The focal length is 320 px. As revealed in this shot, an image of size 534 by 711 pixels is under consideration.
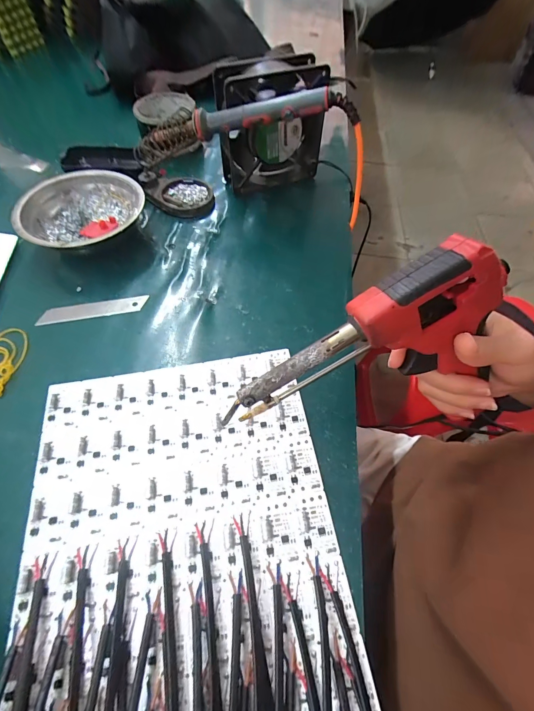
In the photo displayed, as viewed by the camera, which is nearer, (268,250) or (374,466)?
(268,250)

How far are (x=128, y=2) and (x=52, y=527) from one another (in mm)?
817

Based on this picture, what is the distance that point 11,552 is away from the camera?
211 mm

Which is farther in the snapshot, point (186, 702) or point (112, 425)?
point (112, 425)

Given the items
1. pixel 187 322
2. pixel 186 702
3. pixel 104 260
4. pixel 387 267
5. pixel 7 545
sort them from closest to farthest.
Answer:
1. pixel 186 702
2. pixel 7 545
3. pixel 187 322
4. pixel 104 260
5. pixel 387 267

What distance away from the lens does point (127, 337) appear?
0.299 meters

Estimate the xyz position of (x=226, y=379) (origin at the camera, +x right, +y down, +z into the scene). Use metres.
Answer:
(-0.035, 0.021, 0.273)

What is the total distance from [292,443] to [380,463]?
0.777 feet

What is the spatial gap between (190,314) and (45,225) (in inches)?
8.15

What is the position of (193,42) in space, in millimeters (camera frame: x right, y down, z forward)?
(-142, -608, 617)

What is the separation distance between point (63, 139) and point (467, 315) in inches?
40.67

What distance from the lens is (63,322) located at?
0.304 m

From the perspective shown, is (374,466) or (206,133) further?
(374,466)

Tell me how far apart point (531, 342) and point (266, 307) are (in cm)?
20.8

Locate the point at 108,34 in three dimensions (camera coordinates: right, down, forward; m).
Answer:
(-0.269, -0.546, 0.540)

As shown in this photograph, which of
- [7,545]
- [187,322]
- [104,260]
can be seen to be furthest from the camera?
[104,260]

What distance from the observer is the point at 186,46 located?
62.9 centimetres

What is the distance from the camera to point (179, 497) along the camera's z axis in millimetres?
227

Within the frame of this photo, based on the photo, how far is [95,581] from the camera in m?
0.202

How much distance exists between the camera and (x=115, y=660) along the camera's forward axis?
18.3cm

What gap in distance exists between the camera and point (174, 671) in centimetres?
18.1

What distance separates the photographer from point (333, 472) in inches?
9.45

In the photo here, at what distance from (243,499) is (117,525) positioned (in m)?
0.087
